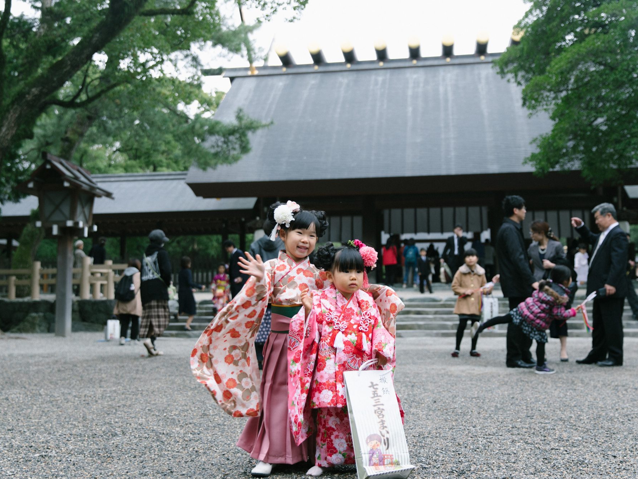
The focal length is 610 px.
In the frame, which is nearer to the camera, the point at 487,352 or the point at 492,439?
the point at 492,439

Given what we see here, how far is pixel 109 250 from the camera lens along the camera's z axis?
91.3 ft

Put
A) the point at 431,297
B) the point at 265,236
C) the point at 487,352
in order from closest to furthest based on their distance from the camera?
the point at 265,236
the point at 487,352
the point at 431,297

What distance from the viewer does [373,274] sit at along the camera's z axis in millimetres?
16381

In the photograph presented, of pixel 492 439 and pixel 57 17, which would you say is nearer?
pixel 492 439

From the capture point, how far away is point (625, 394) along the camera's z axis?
15.8 ft

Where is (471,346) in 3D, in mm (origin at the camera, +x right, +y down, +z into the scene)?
(1956, 1376, 7748)

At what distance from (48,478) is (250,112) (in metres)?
16.5

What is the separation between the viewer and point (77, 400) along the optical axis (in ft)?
16.1

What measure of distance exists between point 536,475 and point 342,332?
1.08 meters

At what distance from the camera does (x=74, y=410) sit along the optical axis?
450 cm

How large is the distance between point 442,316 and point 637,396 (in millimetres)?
7030

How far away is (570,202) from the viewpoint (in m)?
16.2

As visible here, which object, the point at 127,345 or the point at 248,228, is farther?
the point at 248,228

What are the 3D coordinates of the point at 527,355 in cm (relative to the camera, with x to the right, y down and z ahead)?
(228, 126, 661)

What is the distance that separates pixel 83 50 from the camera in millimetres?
9847

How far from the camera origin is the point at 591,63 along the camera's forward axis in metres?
10.9

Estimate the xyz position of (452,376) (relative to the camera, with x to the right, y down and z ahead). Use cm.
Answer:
(131, 134, 594)

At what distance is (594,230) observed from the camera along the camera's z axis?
16.3m

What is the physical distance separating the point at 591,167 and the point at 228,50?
27.0 ft

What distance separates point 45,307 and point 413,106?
1152 cm

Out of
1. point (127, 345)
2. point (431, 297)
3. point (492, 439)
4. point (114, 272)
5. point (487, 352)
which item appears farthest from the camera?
point (114, 272)

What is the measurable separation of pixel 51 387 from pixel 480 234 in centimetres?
1404
